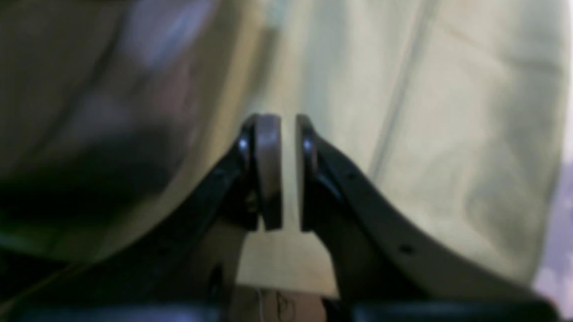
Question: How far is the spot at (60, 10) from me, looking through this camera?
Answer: 17.3 cm

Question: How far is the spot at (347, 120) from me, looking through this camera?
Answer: 21.7 cm

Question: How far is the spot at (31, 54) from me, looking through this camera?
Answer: 16.9 cm

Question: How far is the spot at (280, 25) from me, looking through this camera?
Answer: 20.8 cm

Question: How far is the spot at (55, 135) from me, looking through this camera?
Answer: 17.0 cm

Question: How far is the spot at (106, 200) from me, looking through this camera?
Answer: 17.5 cm

